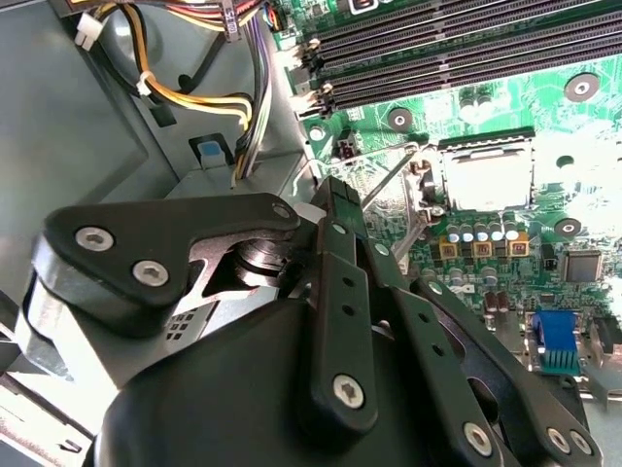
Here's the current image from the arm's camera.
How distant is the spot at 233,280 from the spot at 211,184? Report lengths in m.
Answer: 0.132
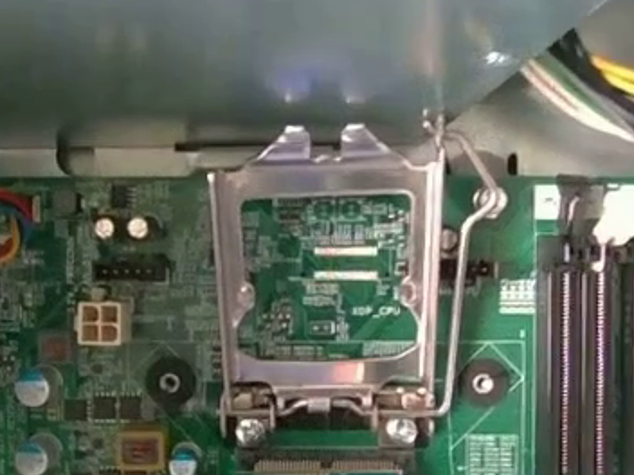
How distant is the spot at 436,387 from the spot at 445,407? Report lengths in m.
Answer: 0.005
